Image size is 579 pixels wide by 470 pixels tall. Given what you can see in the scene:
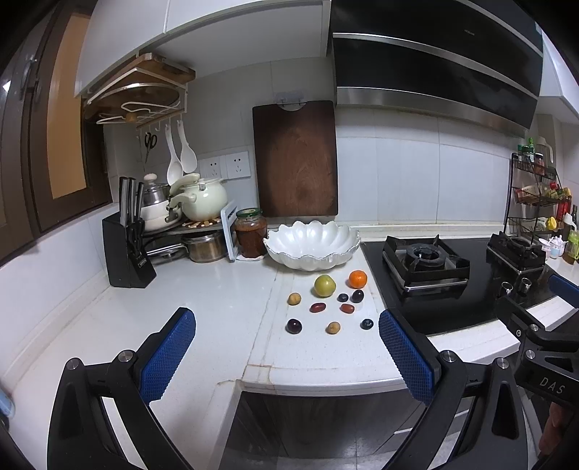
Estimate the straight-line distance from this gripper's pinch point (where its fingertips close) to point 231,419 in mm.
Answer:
262

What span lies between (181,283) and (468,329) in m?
0.720

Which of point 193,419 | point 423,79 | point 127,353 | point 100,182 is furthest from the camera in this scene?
point 100,182

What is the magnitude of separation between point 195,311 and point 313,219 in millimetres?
504

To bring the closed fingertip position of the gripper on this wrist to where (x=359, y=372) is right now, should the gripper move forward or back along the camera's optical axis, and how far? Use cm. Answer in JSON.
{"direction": "forward", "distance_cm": 16.1}

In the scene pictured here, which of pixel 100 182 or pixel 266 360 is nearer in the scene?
pixel 266 360

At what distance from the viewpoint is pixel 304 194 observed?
72.3 centimetres

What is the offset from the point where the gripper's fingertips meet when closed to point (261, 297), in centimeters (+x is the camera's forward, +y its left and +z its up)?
(37.9, 5.8, -8.6)

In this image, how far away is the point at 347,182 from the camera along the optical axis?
0.717 m

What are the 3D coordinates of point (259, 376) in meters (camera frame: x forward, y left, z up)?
(0.304, 0.042, -0.207)

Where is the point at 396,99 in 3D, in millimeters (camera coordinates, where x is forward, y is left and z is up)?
(495, -325, 434)

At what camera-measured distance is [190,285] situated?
577 mm

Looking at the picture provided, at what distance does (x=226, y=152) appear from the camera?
2.365ft

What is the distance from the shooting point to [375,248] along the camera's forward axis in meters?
0.676

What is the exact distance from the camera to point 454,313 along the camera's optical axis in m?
0.350

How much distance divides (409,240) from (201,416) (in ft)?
2.207

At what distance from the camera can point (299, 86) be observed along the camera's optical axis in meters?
0.598

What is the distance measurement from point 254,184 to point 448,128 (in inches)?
30.10

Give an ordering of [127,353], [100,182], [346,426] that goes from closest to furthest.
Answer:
[127,353]
[346,426]
[100,182]

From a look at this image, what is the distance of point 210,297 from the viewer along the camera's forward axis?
52.2 cm

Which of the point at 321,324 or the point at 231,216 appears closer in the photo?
the point at 321,324

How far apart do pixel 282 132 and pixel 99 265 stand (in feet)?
2.521

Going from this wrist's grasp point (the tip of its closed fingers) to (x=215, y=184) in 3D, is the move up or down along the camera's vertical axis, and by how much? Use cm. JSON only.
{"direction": "up", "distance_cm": 23.0}

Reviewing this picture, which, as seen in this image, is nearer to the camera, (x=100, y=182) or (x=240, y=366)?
(x=240, y=366)

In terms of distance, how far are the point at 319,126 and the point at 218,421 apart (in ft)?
2.514

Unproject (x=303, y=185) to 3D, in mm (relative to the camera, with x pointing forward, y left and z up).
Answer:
(712, -54, 198)

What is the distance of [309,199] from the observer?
0.728 meters
